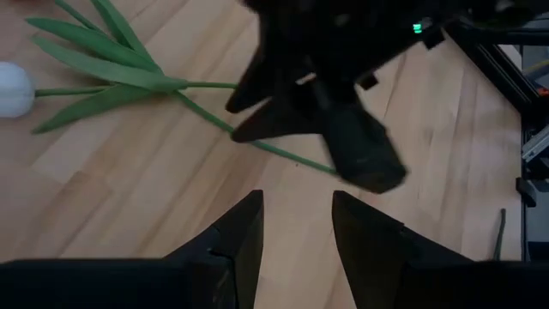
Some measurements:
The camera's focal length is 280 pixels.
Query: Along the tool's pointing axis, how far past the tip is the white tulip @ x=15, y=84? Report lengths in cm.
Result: 7.2 centimetres ahead.
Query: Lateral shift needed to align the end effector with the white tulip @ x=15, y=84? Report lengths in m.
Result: Maybe 0.166 metres left.
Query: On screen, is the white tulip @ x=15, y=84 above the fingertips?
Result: Yes.
